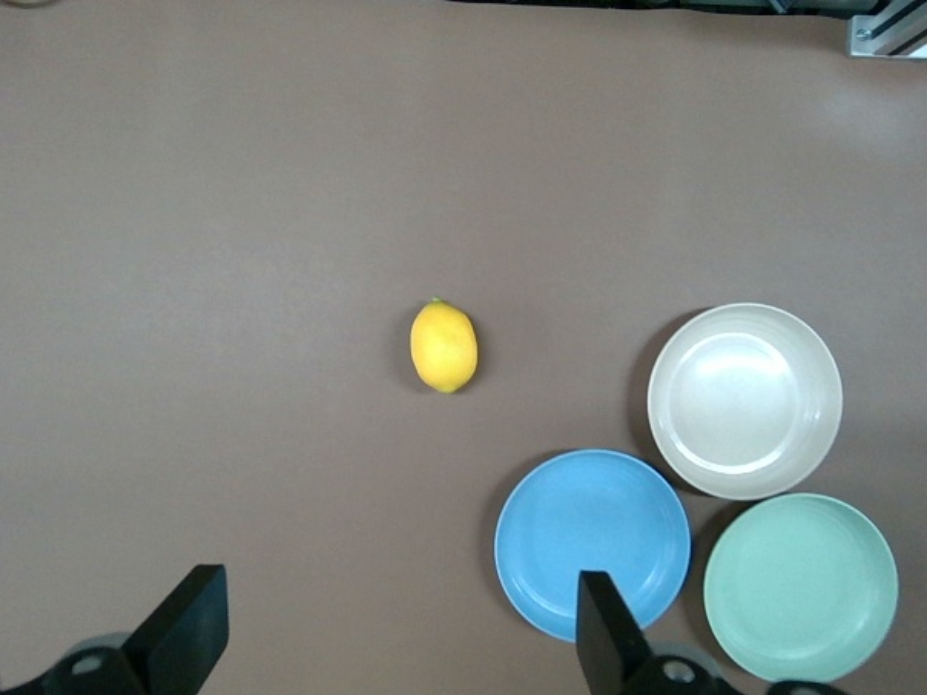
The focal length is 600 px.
fingertip move to the lemon (metres; positive means right and down and forward): [0.01, -0.06, 0.40]
